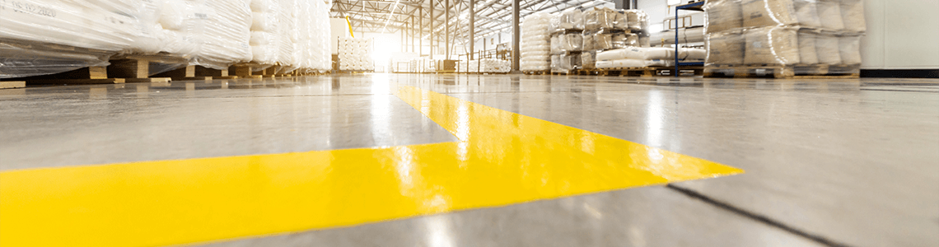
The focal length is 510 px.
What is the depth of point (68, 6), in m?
2.454
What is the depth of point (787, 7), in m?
4.176
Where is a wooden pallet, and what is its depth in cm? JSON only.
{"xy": [784, 72], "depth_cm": 432.5}
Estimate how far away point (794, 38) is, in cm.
421.8
